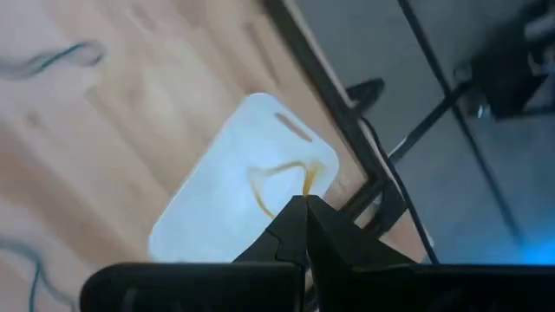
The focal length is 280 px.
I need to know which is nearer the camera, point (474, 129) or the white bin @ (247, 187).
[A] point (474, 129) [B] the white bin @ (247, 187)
[B] the white bin @ (247, 187)
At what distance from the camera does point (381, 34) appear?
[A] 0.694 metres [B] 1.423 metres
[B] 1.423 metres
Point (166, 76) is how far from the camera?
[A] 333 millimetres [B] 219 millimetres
[A] 333 millimetres
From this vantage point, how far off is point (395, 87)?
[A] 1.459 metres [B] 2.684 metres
[A] 1.459 metres
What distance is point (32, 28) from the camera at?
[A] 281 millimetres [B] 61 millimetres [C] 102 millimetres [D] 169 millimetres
[A] 281 millimetres
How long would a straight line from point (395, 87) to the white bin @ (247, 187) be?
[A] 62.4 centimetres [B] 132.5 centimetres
[B] 132.5 centimetres
